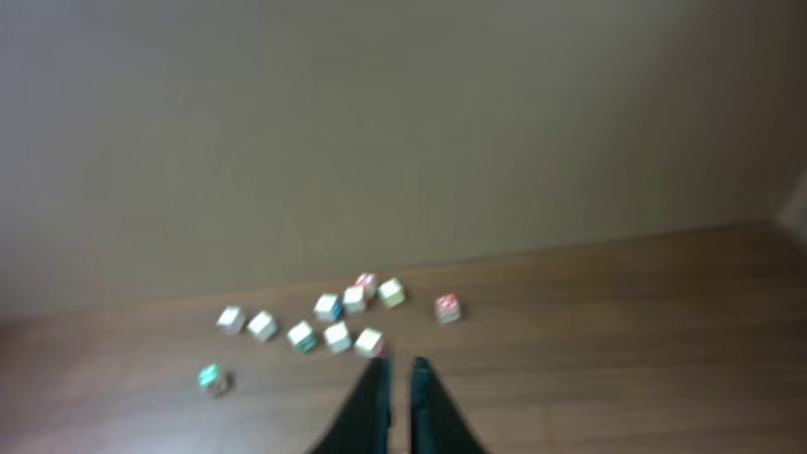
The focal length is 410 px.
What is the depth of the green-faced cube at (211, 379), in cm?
64.2
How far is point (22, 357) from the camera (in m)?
0.77
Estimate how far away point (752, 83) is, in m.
0.56
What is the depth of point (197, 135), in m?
0.60
